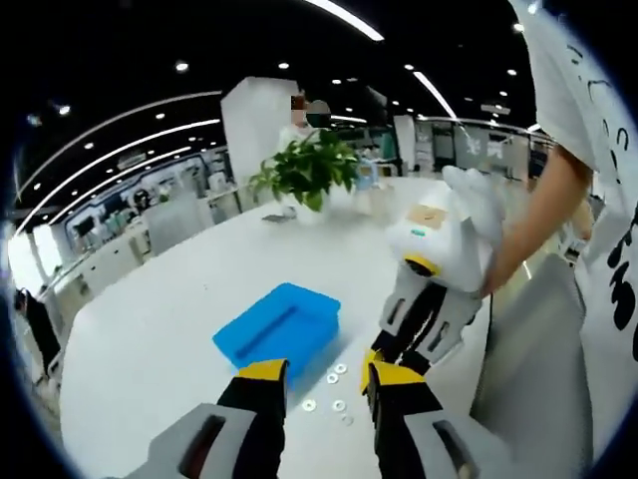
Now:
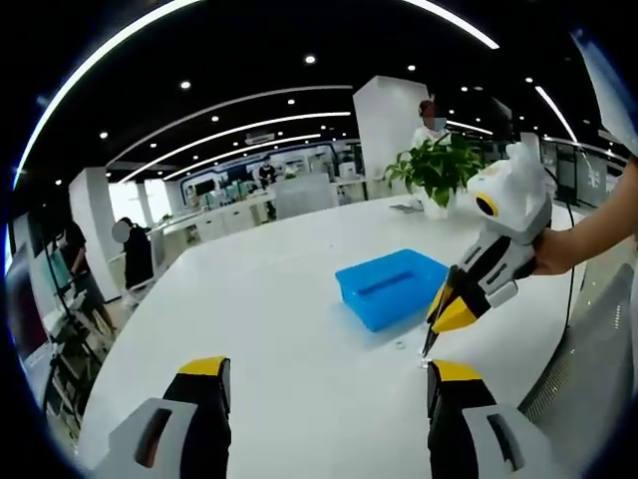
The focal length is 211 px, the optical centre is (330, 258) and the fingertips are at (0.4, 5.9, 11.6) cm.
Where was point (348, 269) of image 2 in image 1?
[224, 329]
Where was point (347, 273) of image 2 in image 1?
[223, 334]
